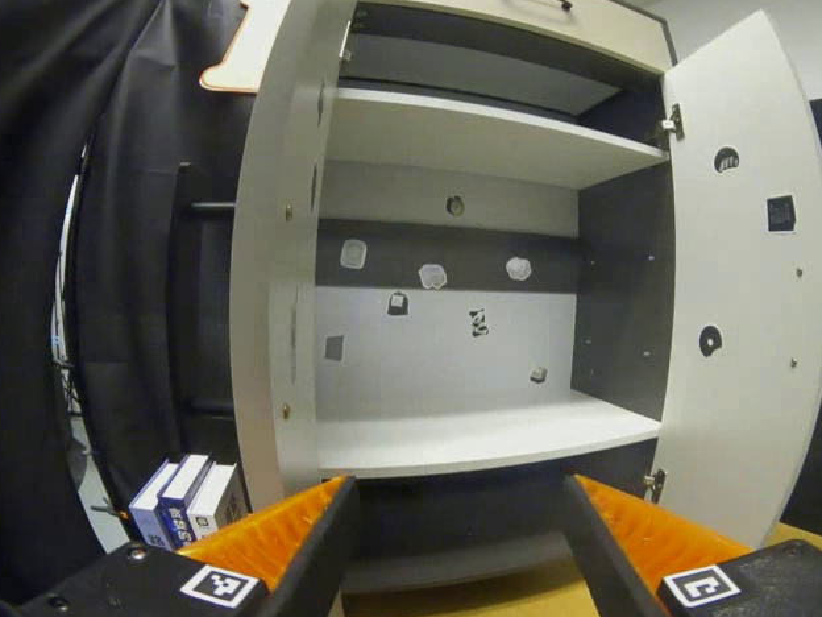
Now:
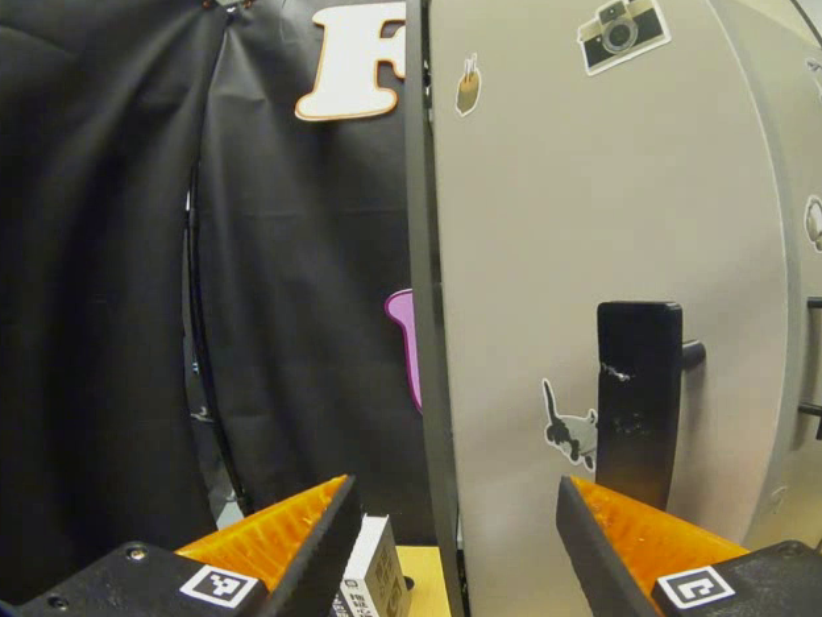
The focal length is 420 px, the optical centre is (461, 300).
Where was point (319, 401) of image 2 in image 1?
[172, 353]
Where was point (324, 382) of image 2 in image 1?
[178, 335]
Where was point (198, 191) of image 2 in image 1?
[95, 141]
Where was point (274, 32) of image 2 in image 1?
[203, 5]
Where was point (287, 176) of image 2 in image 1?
[177, 137]
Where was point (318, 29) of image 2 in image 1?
[242, 9]
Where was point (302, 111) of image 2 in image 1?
[205, 80]
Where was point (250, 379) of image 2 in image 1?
[113, 326]
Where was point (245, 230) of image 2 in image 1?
[130, 183]
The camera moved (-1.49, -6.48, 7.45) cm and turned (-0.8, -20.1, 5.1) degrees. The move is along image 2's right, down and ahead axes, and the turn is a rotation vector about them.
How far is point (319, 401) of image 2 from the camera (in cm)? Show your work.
In image 1: (172, 353)
Lens distortion: too large to triangulate
Depth by eye ≈ 66.6 cm
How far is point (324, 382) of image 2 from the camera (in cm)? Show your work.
In image 1: (178, 335)
Lens distortion: too large to triangulate
Depth by eye ≈ 66.6 cm
